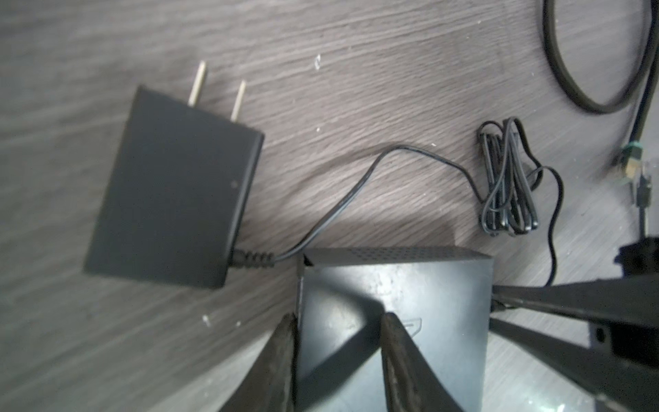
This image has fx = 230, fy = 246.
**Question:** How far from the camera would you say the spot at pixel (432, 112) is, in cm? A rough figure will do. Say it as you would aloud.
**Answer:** thirteen centimetres

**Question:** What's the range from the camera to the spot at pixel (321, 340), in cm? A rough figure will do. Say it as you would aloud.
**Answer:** eight centimetres

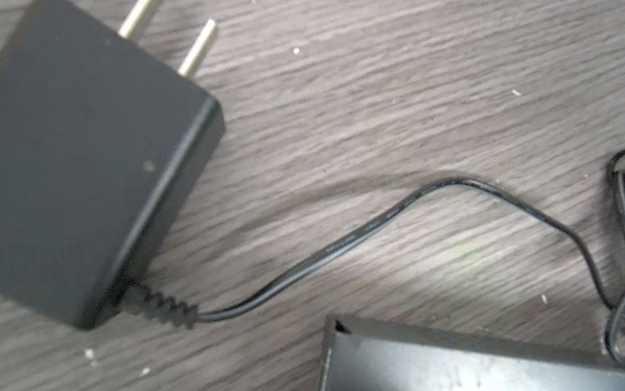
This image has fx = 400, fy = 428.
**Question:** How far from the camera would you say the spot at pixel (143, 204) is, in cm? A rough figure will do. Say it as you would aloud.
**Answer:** eight centimetres

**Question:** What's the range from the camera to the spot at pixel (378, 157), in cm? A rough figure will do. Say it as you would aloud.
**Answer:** twelve centimetres

